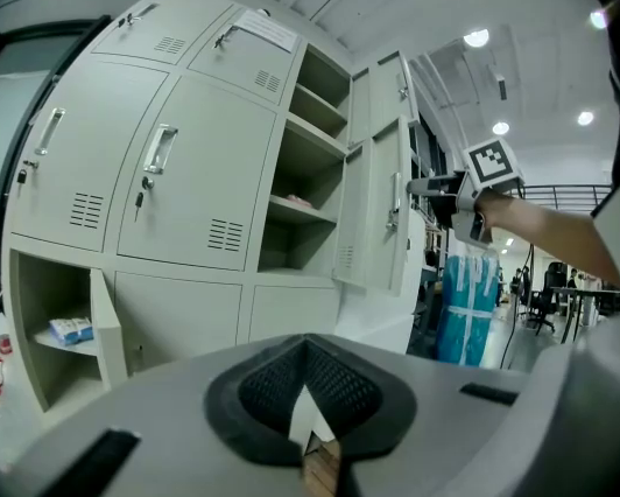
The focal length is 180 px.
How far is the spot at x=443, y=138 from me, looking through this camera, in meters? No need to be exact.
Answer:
3.93 meters.
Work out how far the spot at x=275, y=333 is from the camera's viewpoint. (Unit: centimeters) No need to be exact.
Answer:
42 centimeters.
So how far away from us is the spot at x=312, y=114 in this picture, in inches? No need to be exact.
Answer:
24 inches.
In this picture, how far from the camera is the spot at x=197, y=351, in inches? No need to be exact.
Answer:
12 inches.
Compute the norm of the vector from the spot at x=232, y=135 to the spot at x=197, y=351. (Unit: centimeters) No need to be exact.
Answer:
49 centimeters.
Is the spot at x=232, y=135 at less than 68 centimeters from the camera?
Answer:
Yes.
